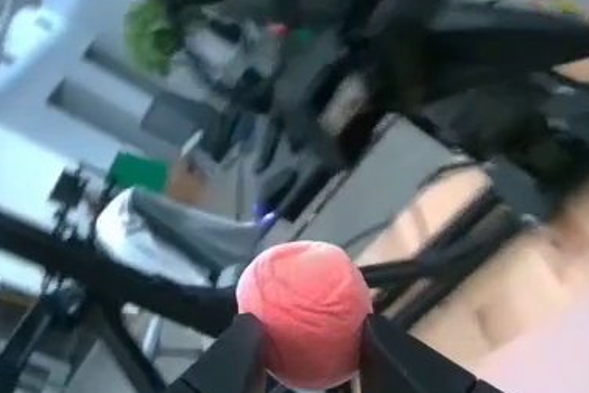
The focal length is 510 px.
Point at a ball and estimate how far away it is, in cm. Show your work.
Pixel: (304, 293)
Edge pixels: (278, 244), (342, 381)
Span in the image = √((342 − 278)² + (381 − 244)²) = 151 px
Actual span ≈ 3.2 cm
Distance from the camera = focal length × actual span / span in the image = 510 × 3.2 / 151 = 10.8 cm
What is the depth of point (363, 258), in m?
0.765
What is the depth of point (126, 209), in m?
1.544
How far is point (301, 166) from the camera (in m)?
0.968
